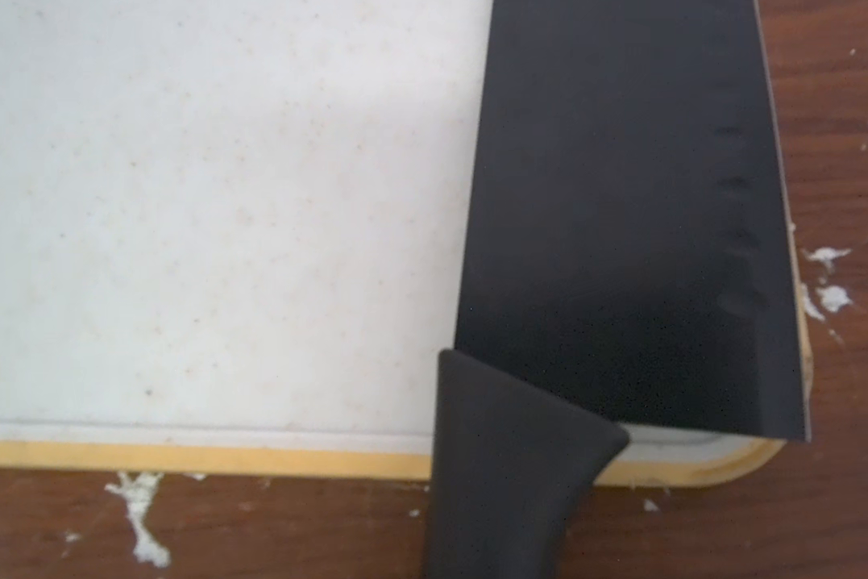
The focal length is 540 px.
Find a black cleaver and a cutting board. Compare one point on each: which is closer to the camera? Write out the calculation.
Black cleaver: at (629, 291), depth ≈ 11.4 cm
Cutting board: at (76, 119), depth ≈ 13.4 cm
Depths: 11.4 < 13.4
Closer: black cleaver
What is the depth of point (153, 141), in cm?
13.2
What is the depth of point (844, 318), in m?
0.12
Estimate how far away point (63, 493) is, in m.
0.11
